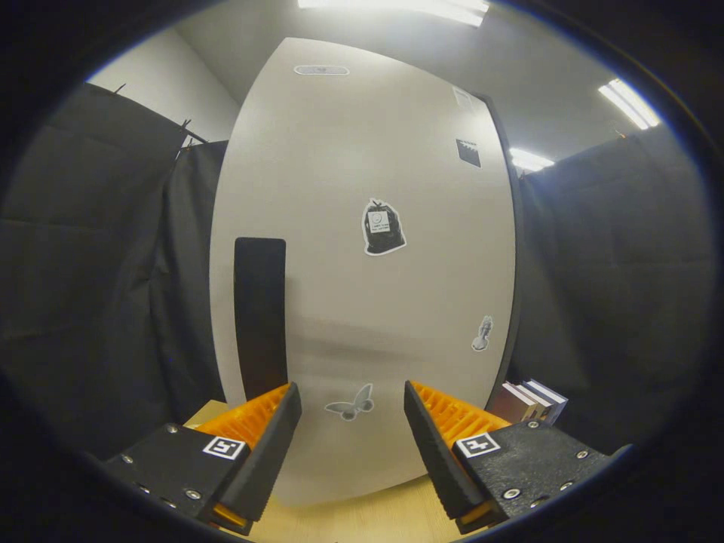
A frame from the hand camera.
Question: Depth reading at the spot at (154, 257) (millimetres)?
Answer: 690 mm or so.

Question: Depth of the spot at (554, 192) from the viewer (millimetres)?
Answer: Approximately 871 mm.

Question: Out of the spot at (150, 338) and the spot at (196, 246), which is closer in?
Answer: The spot at (150, 338) is nearer.

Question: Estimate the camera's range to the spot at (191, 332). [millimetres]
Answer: Somewhere near 712 mm.

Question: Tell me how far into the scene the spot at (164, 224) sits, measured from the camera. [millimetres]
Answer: That's 732 mm.

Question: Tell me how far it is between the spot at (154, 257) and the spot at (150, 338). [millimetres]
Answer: Best guess: 349 mm.

